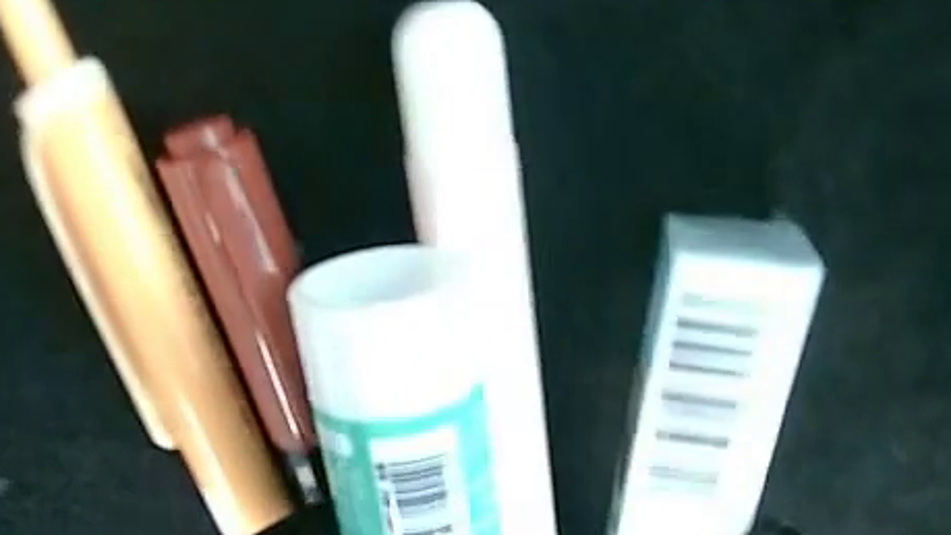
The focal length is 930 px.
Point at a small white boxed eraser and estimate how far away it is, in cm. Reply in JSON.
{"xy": [703, 442], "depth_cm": 11.7}
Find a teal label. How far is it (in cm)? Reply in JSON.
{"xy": [413, 504], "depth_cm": 11.1}
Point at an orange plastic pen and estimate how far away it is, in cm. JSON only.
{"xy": [112, 256], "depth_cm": 11.7}
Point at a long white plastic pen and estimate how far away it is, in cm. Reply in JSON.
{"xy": [473, 214], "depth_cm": 11.0}
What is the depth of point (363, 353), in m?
0.103
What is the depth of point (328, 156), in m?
0.116
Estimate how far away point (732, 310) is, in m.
0.109
